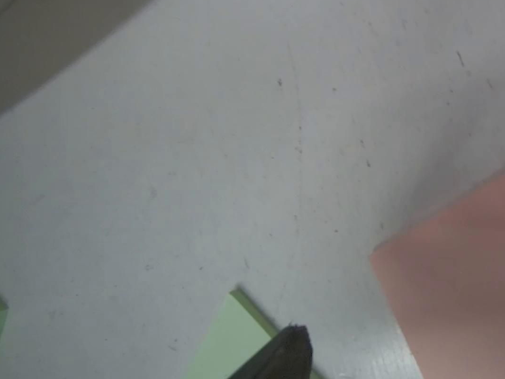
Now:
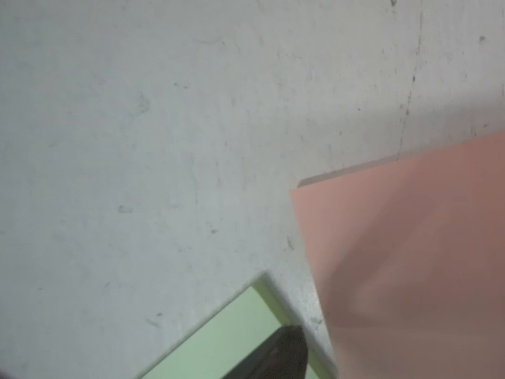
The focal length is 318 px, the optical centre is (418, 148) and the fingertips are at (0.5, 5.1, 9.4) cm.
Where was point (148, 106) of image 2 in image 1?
[157, 192]
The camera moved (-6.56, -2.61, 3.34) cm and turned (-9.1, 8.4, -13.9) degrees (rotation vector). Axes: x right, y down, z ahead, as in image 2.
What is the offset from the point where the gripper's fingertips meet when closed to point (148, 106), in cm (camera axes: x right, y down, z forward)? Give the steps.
Same point in image 1: (157, 192)
Lens distortion: small
Corrected for the turn = (157, 192) rotated by (9.1, -8.4, 13.9) degrees = (68, 64)
Disparity in x = 68 - 148 = -80 px
Pixels from centre = 68 - 418 = -350 px
Depth = (focal length × move right - pixels from centre × move ahead) / disparity = (318 × (-6.56) - (-350) × 3.34) / (-80) = (-2086.08 - (-1169)) / (-80) = -917.08 / (-80) = 11.5 cm
Right of the camera = (x - centre x) × depth / focal length = (148 - 418) × 11.5 / 318 = -9.8 cm
Down from the camera = (y - centre y) × depth / focal length = (106 - 148) × 11.5 / 318 = -1.5 cm
From the fingertips = (right, down, depth) - fingertips = (-9.8, -1.5, 11.5) - (0.5, 5.1, 9.4) = (-10.3, -6.6, 2.1) cm
Between the fingers? no
